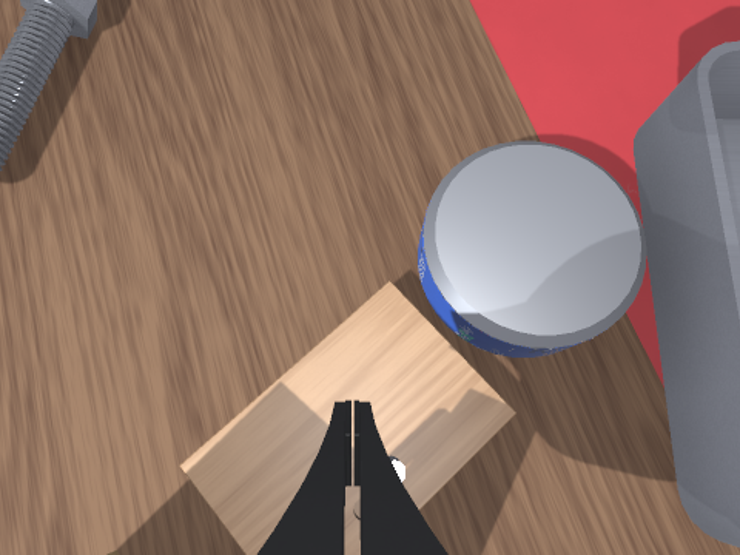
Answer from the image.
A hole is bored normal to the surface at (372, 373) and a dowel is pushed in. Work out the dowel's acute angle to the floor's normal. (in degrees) around 0 deg
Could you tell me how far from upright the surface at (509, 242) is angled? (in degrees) around 90 deg
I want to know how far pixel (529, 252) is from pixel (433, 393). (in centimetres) around 6.5 centimetres
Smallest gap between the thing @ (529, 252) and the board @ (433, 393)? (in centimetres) around 0.6 centimetres
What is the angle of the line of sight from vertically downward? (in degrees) around 16 deg
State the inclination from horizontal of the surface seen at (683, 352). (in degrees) around 90 deg
